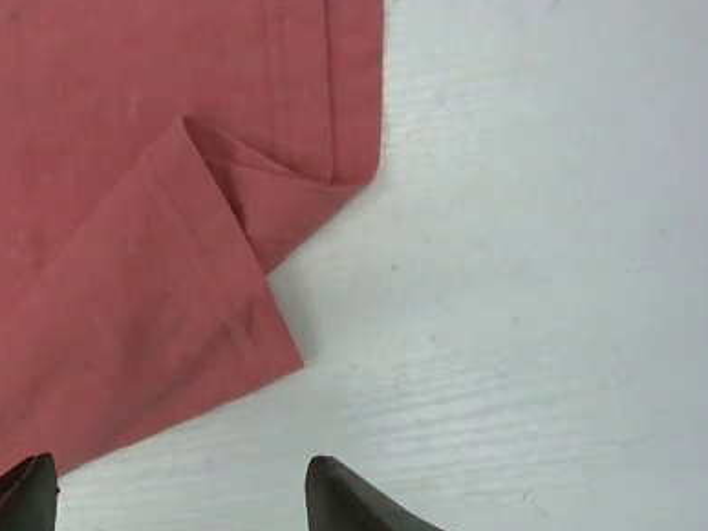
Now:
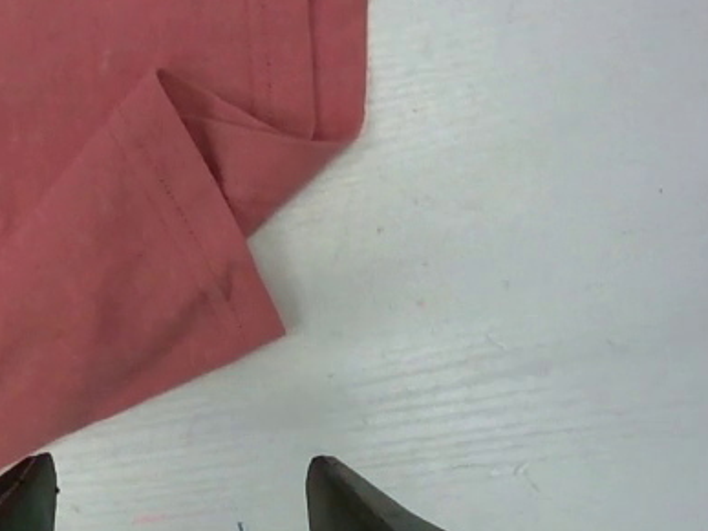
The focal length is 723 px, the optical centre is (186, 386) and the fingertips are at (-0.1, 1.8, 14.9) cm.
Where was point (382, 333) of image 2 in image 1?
[396, 365]
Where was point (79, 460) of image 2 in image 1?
[103, 484]
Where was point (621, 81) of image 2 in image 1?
[624, 128]
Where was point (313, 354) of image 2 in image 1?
[330, 385]
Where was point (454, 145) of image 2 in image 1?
[465, 188]
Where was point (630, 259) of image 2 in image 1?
[634, 296]
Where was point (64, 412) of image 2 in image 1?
[91, 439]
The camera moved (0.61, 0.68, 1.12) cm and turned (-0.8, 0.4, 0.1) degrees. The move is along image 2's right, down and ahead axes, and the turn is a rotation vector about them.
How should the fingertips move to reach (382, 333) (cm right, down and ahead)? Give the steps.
Same point in image 1: (396, 365)
Lens distortion: small
Corrected for the turn = (396, 365) rotated by (0.8, -0.4, -0.1) degrees = (391, 355)
Shift in y = 355 - 333 = 22 px
Pixels from centre = 355 - 386 = -31 px
Depth = (focal length × move down - pixels from centre × move ahead) / shift = (723 × 0.68 - (-31) × 1.12) / 22 = (491.64 - (-34.72)) / 22 = 526.36 / 22 = 23.9 cm
Right of the camera = (x - centre x) × depth / focal length = (382 - 186) × 23.9 / 723 = 6.5 cm
Down from the camera = (y - centre y) × depth / focal length = (333 - 386) × 23.9 / 723 = -1.8 cm
Offset = (right, down, depth) - fingertips = (6.5, -1.8, 23.9) - (-0.1, 1.8, 14.9) = (6.6, -3.6, 9.0) cm
Would the fingertips close on that exact spot? no
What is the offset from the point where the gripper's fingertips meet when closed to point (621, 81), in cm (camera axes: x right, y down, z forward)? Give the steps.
Same point in image 1: (624, 128)
Lens distortion: small
Corrected for the turn = (624, 128) rotated by (0.8, -0.4, -0.1) degrees = (619, 117)
Shift in y = 117 - 81 = 36 px
Pixels from centre = 117 - 386 = -269 px
Depth = (focal length × move down - pixels from centre × move ahead) / shift = (723 × 0.68 - (-269) × 1.12) / 36 = (491.64 - (-301.28)) / 36 = 792.92 / 36 = 22.0 cm
Right of the camera ≈ 13.4 cm
Down from the camera ≈ -9.4 cm
Offset = (right, down, depth) - fingertips = (13.4, -9.4, 22.0) - (-0.1, 1.8, 14.9) = (13.5, -11.2, 7.1) cm
Would the fingertips close on that exact spot? no
